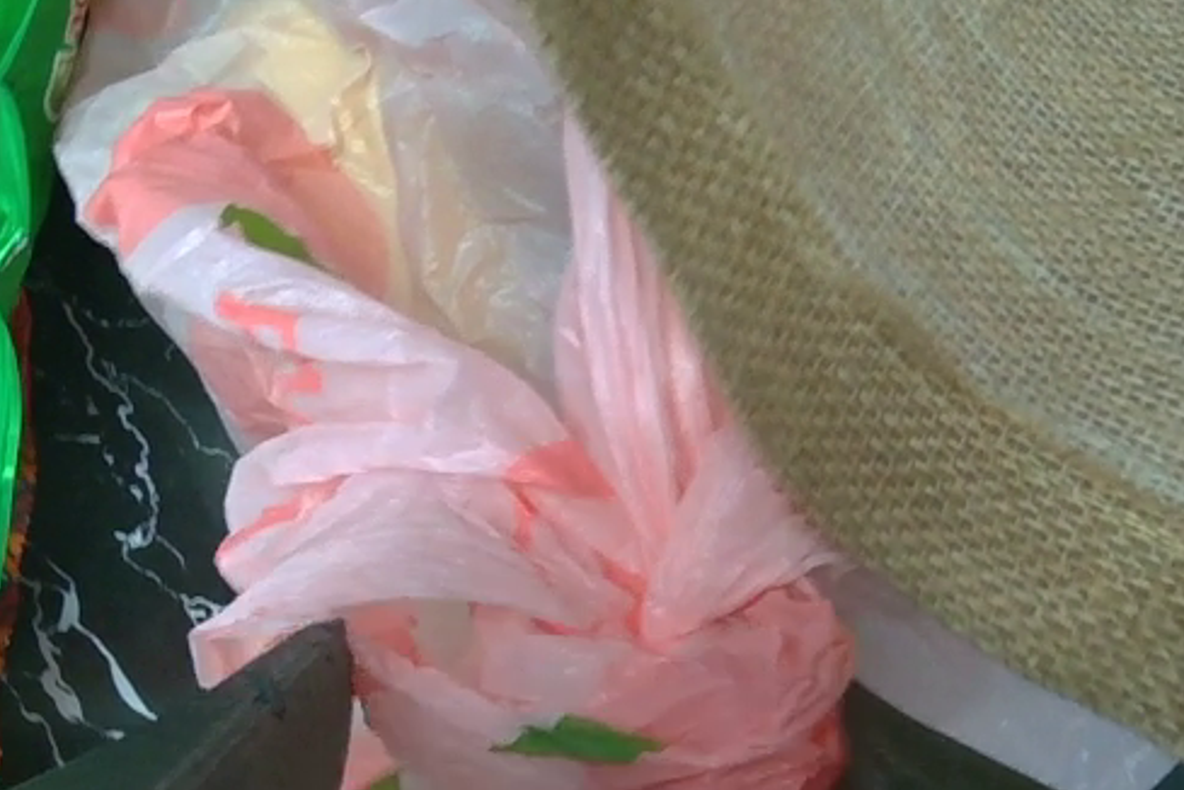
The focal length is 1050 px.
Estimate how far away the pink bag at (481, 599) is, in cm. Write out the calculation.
Real size ≈ 8.1 cm
Opposite edges: (199, 668), (800, 523)
Size in the image = √((800 - 199)² + (668 - 523)²) = 618 px
Depth = focal length · real size / size in the image = 1050 · 8.1 / 618 = 13.8 cm
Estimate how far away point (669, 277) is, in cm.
11.3
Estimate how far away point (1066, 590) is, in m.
0.127
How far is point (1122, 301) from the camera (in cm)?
14.3
